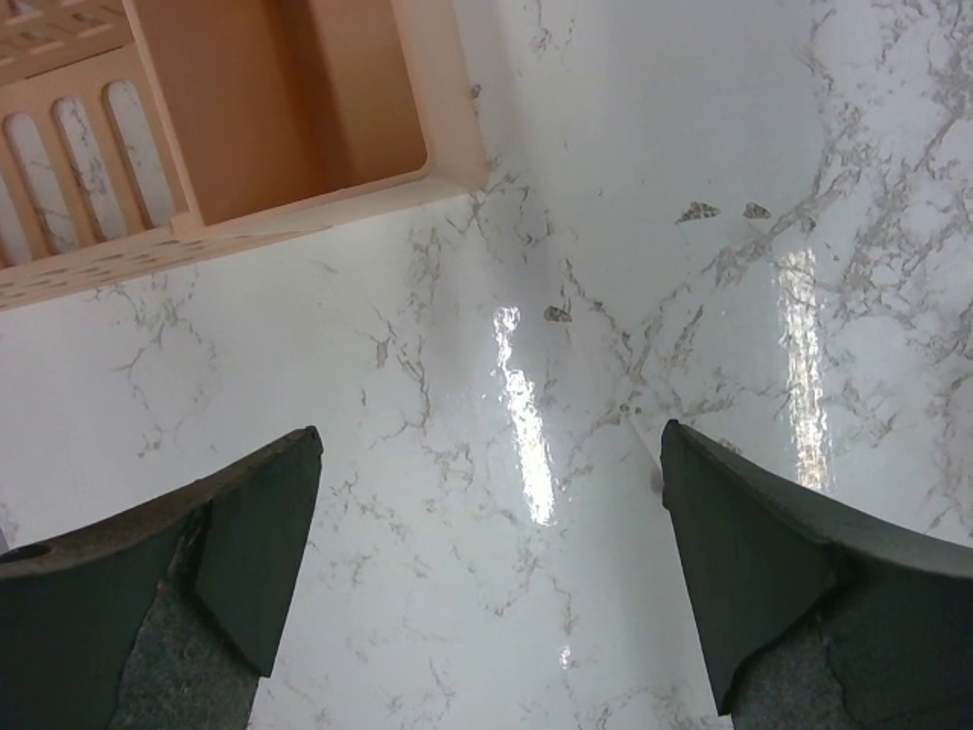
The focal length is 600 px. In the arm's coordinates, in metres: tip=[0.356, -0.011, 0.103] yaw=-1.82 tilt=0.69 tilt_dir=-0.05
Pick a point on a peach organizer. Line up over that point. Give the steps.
Peach organizer: at (180, 130)
Where the gripper would land: (527, 367)
Offset right in the picture ≈ -0.077 m
Offset up in the picture ≈ 0.076 m
Picture right, in the arm's axes = (cos(yaw), sin(yaw)) = (cos(-1.82), sin(-1.82)) = (-0.247, -0.969)
Picture up, in the arm's axes = (-sin(yaw), cos(yaw)) = (0.969, -0.247)
Move = offset right × picture right + offset up × picture up = -0.077 × (-0.247, -0.969) + 0.076 × (0.969, -0.247) = (0.093, 0.056) m
Goal = tip + move = (0.356, -0.011) + (0.093, 0.056) = (0.449, 0.045) m
Length of the move = √(0.093² + 0.056²) = 0.109 m
Already lined up (within 0.02 m)? 0.109 ≥ 0.02, so no
